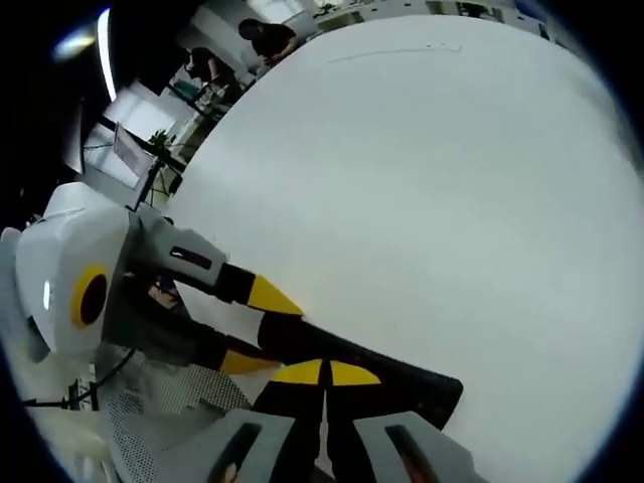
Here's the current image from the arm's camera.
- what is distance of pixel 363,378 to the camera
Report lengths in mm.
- 80 millimeters
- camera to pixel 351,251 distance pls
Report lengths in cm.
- 15.8 centimeters
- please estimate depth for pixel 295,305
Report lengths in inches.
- 6.1 inches
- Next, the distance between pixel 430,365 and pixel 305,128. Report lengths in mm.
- 297 millimeters
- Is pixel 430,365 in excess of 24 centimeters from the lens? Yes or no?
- no
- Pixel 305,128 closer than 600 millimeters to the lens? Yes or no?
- yes
